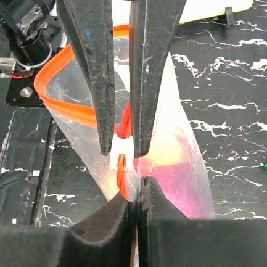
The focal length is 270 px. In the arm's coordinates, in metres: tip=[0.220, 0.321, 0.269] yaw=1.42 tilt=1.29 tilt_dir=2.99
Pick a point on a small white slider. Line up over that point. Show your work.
Small white slider: at (121, 159)
Where the gripper would land: (139, 181)
Error right in the picture ~ -0.007 m
Error up in the picture ~ -0.003 m
Picture right, in the arm's axes = (cos(yaw), sin(yaw)) = (cos(1.42), sin(1.42)) = (0.150, 0.989)
Picture up, in the arm's axes = (-sin(yaw), cos(yaw)) = (-0.989, 0.150)
Move = error right * picture right + error up * picture up = -0.007 * (0.150, 0.989) + (-0.003) * (-0.989, 0.150) = (0.002, -0.007) m
Goal = tip + move = (0.220, 0.321) + (0.002, -0.007) = (0.222, 0.314) m
Distance to move = sqrt(0.002**2 + (-0.007)**2) = 0.007 m
Lined up before the move (within 0.02 m)? 0.007 < 0.02, so yes
